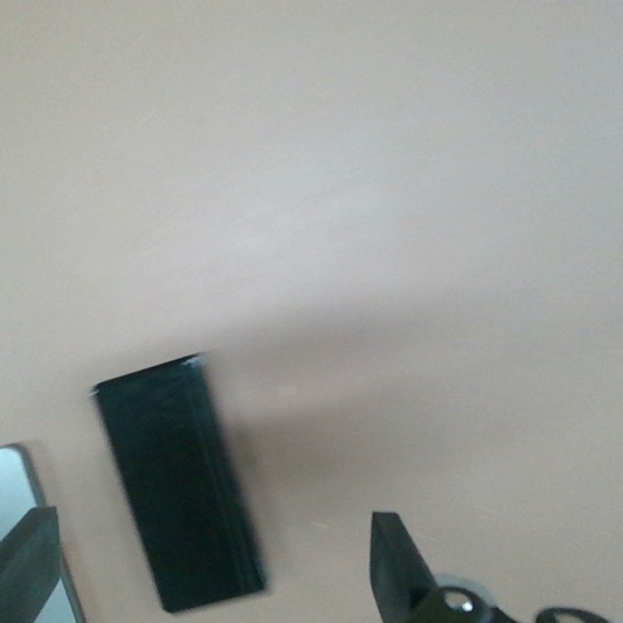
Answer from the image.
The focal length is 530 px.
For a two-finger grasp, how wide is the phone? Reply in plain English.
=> 70 mm or so.
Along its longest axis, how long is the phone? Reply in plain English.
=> close to 156 mm
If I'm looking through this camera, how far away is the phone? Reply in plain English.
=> Close to 336 mm.
